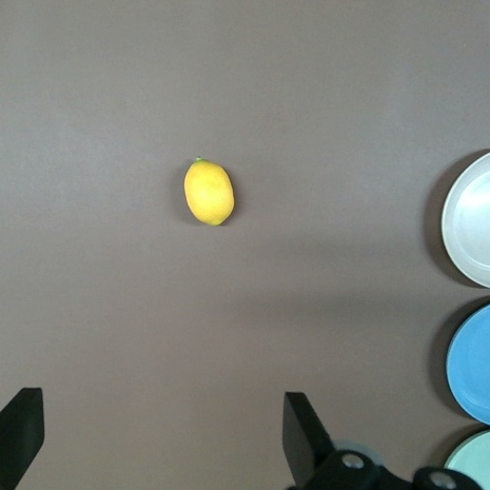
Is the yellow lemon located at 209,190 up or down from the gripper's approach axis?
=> It's up.
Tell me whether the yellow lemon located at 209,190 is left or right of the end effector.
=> Right, judging by the image.
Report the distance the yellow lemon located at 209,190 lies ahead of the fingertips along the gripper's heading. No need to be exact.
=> Around 37 cm to go.
